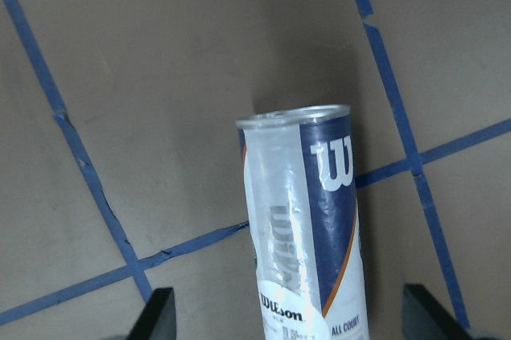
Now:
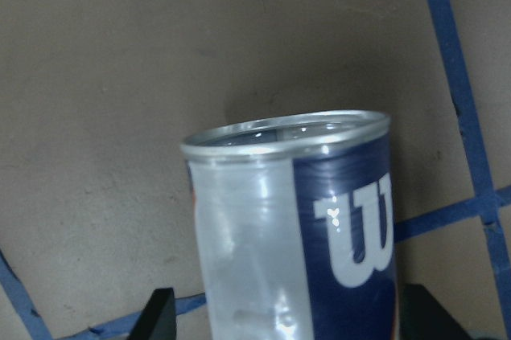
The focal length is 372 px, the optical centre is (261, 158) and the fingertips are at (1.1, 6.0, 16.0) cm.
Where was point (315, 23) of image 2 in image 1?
[301, 54]
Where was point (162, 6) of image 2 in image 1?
[208, 48]
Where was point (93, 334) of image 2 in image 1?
[165, 255]
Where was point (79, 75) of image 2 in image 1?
[159, 90]
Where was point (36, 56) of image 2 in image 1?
[133, 79]
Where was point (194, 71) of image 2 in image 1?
[229, 85]
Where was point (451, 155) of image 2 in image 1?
[390, 132]
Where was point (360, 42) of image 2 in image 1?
[329, 64]
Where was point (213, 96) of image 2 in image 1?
[241, 100]
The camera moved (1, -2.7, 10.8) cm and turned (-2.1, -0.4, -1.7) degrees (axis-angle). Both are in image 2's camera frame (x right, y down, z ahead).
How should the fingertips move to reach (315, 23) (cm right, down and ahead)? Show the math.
Match in image 1: (301, 54)
Lens distortion: small
With the camera's turn undone = (301, 54) rotated by (2.1, 0.4, 1.7) degrees = (307, 40)
Shift in y = 40 − 23 = 17 px
Pixels from centre = 40 − 158 = -118 px
Depth = (focal length × move down − pixels from centre × move ahead) ÷ shift = (372 × (-2.7) − (-118) × 10.8) ÷ 17 = (-1004.4 − (-1274.4)) ÷ 17 = 270 ÷ 17 = 15.9 cm
Right of the camera = (x − centre x) × depth ÷ focal length = (315 − 261) × 15.9 ÷ 372 = 2.3 cm
Down from the camera = (y − centre y) × depth ÷ focal length = (23 − 158) × 15.9 ÷ 372 = -5.8 cm
Offset = (right, down, depth) − fingertips = (2.3, -5.8, 15.9) − (1.1, 6.0, 16.0) = (1.2, -11.8, -0.1) cm
Would the fingertips close on that exact spot? no
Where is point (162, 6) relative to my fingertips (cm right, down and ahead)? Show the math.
Match in image 1: (208, 48)
Lens distortion: small
With the camera's turn undone = (208, 48) rotated by (2.1, 0.4, 1.7) degrees = (214, 32)
Shift in x = 214 − 162 = 52 px
Pixels from centre = 214 − 261 = -47 px
Depth = (focal length × move right − pixels from centre × move ahead) ÷ shift = (372 × 1 − (-47) × 10.8) ÷ 52 = (372 − (-507.6)) ÷ 52 = 879.6 ÷ 52 = 16.9 cm
Right of the camera = (x − centre x) × depth ÷ focal length = (162 − 261) × 16.9 ÷ 372 = -4.5 cm
Down from the camera = (y − centre y) × depth ÷ focal length = (6 − 158) × 16.9 ÷ 372 = -6.9 cm
Offset = (right, down, depth) − fingertips = (-4.5, -6.9, 16.9) − (1.1, 6.0, 16.0) = (-5.6, -12.9, 0.9) cm
Would the fingertips close on that exact spot? no
